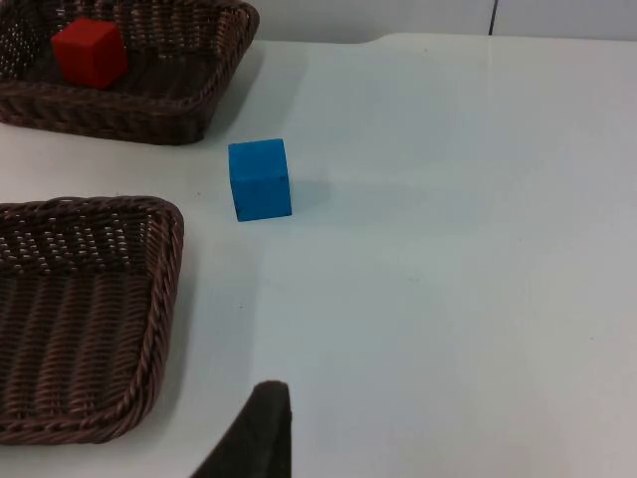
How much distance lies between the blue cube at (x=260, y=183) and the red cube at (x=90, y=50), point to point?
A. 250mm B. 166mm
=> A
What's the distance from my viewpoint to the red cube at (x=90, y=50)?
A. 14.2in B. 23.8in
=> B
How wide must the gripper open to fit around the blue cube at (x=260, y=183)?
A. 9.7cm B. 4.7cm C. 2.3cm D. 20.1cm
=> B
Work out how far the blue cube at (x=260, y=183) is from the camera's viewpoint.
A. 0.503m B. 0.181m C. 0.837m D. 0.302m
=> A
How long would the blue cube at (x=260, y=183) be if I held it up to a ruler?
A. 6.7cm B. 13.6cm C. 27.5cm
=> A
